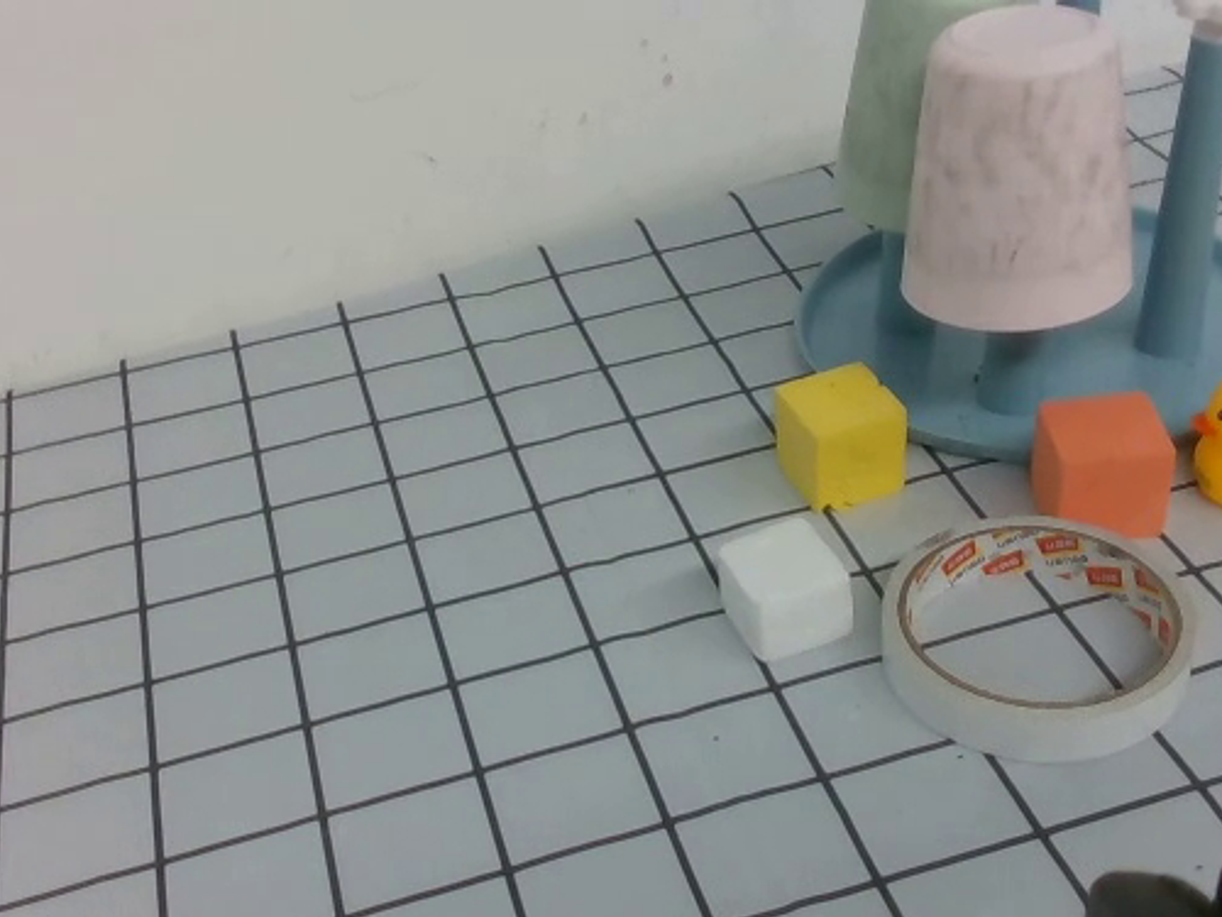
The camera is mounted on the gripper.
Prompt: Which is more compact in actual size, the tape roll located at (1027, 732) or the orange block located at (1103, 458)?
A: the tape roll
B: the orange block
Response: B

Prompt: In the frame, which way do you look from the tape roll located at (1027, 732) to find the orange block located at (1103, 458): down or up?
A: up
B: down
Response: A

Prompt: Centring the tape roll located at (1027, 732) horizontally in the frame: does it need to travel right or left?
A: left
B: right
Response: A

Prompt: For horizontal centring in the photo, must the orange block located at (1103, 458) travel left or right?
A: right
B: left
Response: B

